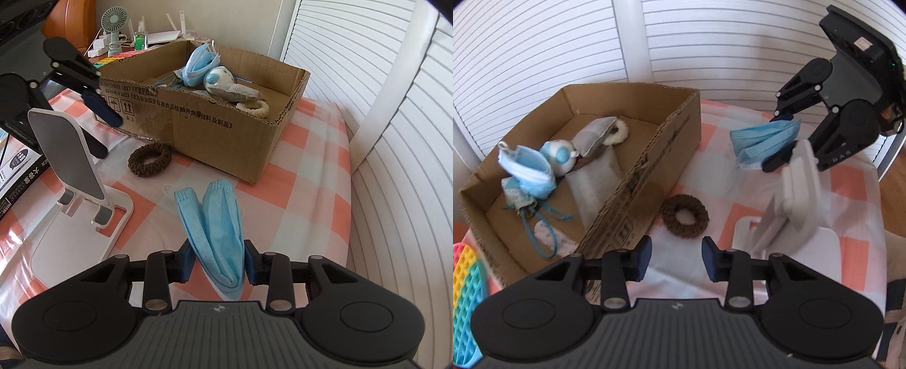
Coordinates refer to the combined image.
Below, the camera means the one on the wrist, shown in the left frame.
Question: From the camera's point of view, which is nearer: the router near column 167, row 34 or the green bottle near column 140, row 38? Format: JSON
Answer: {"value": "green bottle"}

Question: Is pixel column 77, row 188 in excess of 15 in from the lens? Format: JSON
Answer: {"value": false}

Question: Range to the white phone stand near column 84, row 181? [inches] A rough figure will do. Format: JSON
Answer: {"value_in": 5}

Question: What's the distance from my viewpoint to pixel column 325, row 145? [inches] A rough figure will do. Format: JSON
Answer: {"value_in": 11}

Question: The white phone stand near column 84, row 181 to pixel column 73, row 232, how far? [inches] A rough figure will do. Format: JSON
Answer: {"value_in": 2}

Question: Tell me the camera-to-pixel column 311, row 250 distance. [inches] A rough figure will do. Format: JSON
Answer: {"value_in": 7}

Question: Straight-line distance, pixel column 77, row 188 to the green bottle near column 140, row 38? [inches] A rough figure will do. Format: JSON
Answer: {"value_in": 29}

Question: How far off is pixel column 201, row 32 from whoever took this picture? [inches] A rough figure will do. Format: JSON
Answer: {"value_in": 30}

